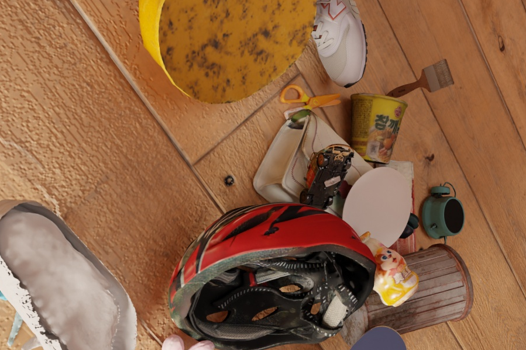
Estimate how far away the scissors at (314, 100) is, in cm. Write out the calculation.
Opposite edges: (284, 116), (340, 95)
Actual size across the line of sight ≈ 9.6 cm
Size in the image = √((340 − 284)² + (116 − 95)²) = 60 px
Focal length ≈ 540 px
Depth = focal length × actual size ÷ size in the image = 540 × 9.6 ÷ 60 = 86.4 cm
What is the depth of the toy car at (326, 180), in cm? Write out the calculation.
Opposite edges: (336, 144), (317, 208)
Actual size across the line of sight ≈ 9.0 cm
Size in the image = √((336 − 317)² + (208 − 144)²) = 67 px
Depth = focal length × actual size ÷ size in the image = 540 × 9.0 ÷ 67 = 72.5 cm
